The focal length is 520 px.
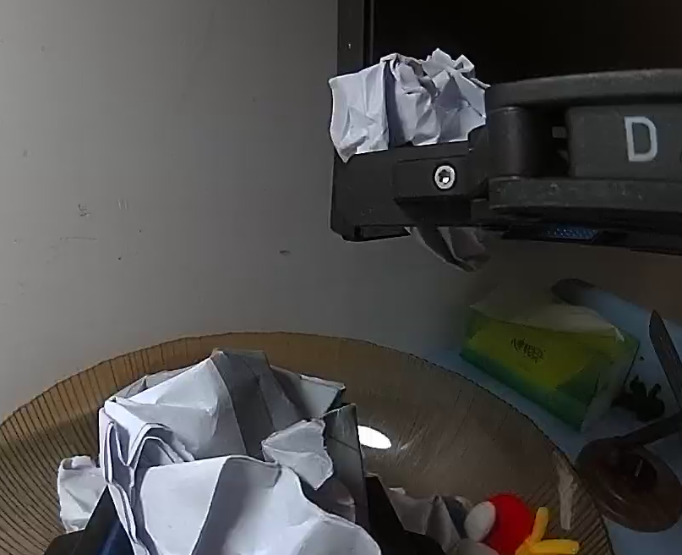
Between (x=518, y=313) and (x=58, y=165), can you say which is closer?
(x=58, y=165)

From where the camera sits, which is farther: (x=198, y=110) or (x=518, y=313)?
(x=518, y=313)

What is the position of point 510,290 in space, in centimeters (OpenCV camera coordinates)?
(15.1, 0.8, 44.5)

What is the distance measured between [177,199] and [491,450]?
0.20 metres

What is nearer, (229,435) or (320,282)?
(229,435)

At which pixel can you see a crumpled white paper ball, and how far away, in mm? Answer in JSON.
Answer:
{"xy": [238, 502], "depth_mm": 75}

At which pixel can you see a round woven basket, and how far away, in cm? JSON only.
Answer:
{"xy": [492, 417], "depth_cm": 24.5}

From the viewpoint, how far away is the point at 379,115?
0.13m

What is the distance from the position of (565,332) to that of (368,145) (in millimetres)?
319

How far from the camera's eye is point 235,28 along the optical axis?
0.25 m

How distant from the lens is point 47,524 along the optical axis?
186 millimetres

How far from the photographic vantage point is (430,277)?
411mm

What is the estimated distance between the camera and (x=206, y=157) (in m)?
0.26

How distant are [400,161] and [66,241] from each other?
180 millimetres

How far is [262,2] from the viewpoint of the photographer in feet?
0.82

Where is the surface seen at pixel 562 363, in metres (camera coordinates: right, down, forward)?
(0.174, 0.060, 0.375)

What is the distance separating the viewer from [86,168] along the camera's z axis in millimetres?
220

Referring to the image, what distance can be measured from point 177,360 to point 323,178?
139 millimetres

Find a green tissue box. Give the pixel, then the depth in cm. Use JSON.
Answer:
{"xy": [551, 354], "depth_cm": 38.3}

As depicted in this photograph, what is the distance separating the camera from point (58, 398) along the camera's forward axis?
223 millimetres
